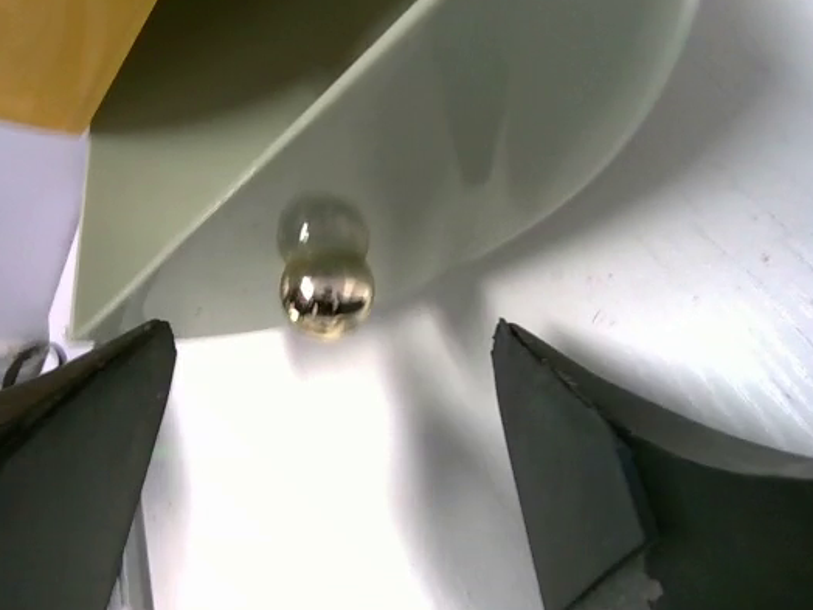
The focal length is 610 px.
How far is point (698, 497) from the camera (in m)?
0.061
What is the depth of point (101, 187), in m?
0.226
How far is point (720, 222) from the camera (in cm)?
13.1
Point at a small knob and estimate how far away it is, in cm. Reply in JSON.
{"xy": [325, 286], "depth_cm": 13.8}
